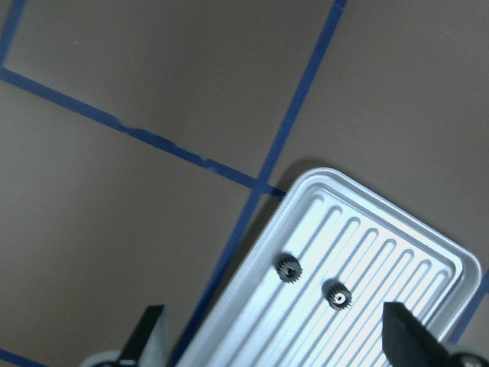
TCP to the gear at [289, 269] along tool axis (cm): 15.5
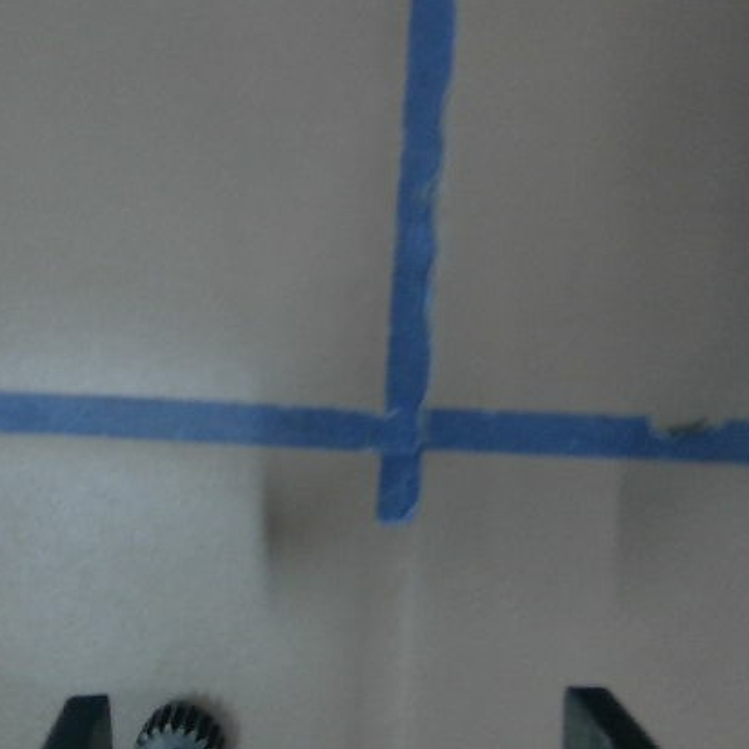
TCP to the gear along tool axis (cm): 4.1
